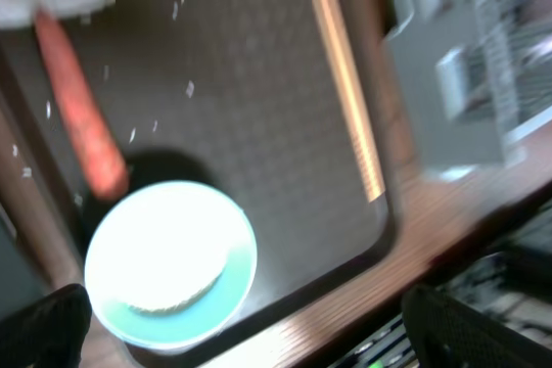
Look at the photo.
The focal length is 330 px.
Break down the path from the hand to the bowl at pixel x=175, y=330 into its three gripper-frame parts. Reply in plain English. Estimate: 56 millimetres to the left, 142 millimetres down and 109 millimetres forward.
Ignoring left-right and up-down, how far ahead of the fingers along the gripper's pointing direction is the carrot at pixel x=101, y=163? Tell me briefly. 142 millimetres forward.
Quick one: lateral offset from the jaws to the carrot? Tell me briefly. Maybe 102 millimetres to the left.
